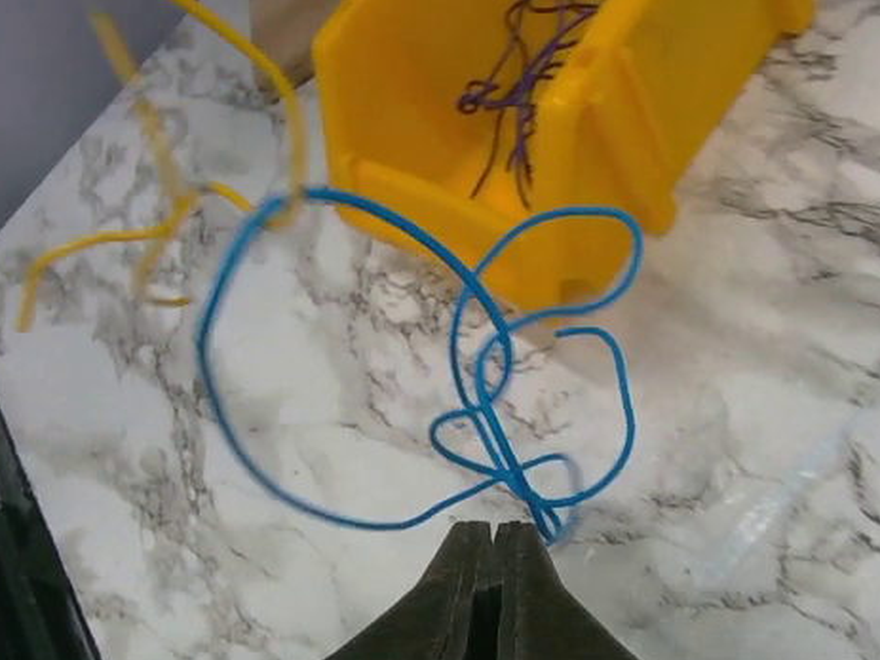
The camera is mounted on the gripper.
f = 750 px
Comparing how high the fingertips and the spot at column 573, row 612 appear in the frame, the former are higher.
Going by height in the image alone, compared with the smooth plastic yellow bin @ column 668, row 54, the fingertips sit lower.
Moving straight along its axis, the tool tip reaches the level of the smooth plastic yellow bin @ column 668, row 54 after 0.152 m.
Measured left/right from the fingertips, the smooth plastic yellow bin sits 0.049 m right.
